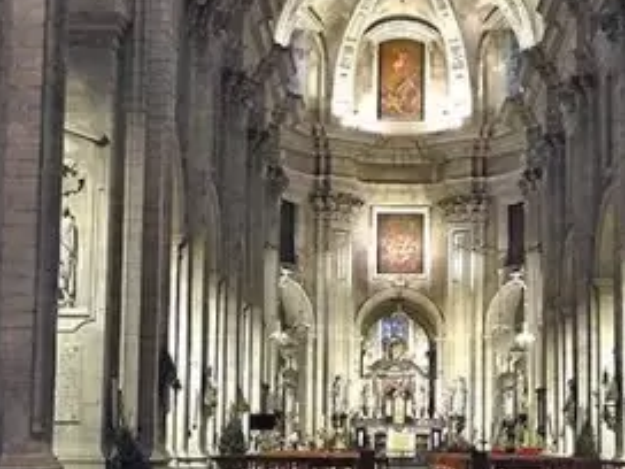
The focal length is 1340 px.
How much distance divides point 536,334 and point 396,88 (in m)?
17.4

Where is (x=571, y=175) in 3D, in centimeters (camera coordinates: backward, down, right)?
(-3938, -173, 764)

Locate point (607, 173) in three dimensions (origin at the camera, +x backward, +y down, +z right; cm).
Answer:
(-3365, -154, 746)

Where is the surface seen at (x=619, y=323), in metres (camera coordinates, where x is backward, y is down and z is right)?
(-30.90, 2.06, 7.15)

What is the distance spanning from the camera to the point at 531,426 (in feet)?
152

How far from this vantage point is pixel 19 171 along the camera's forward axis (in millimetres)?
14969

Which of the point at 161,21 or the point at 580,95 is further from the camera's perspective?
the point at 580,95

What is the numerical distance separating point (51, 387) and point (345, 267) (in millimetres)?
43267

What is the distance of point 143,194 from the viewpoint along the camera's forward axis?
74.7 feet

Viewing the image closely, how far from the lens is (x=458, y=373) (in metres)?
58.6

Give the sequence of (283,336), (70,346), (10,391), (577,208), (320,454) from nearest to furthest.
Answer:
(10,391) → (70,346) → (320,454) → (577,208) → (283,336)

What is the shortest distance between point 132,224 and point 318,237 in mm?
35297

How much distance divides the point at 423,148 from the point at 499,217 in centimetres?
490

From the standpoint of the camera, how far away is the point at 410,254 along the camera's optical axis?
5979cm

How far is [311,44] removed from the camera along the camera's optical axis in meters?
58.7

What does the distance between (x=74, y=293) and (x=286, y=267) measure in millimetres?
34754

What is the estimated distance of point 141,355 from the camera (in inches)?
895

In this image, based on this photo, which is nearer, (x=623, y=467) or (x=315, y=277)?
(x=623, y=467)

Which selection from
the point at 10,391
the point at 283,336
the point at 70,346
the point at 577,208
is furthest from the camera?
the point at 283,336

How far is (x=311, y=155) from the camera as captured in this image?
58186 mm

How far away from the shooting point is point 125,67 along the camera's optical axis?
2231cm

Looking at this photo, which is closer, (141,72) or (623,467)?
(141,72)

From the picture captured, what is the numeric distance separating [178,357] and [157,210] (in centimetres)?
499
